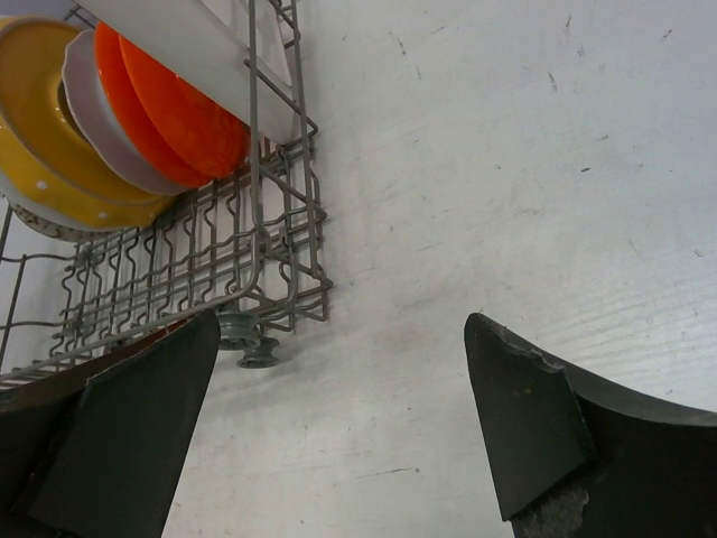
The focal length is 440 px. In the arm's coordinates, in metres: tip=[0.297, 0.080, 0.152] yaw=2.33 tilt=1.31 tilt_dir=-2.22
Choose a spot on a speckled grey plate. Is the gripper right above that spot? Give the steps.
Speckled grey plate: at (43, 226)
Where the gripper would land: (471, 376)
Error right in the image ≈ -0.322 m
Error up in the image ≈ 0.134 m
Image right, in the arm's axes = (cos(yaw), sin(yaw)) = (cos(2.33), sin(2.33)) = (-0.688, 0.725)
Image up, in the arm's axes = (-sin(yaw), cos(yaw)) = (-0.725, -0.688)
Move = error right × image right + error up × image up = -0.322 × (-0.688, 0.725) + 0.134 × (-0.725, -0.688) = (0.124, -0.326) m
Goal = tip + move = (0.297, 0.080) + (0.124, -0.326) = (0.421, -0.246) m
Distance to move = √(0.124² + (-0.326)²) = 0.349 m
Lined up (within 0.02 m)? 0.349 ≥ 0.02, so no
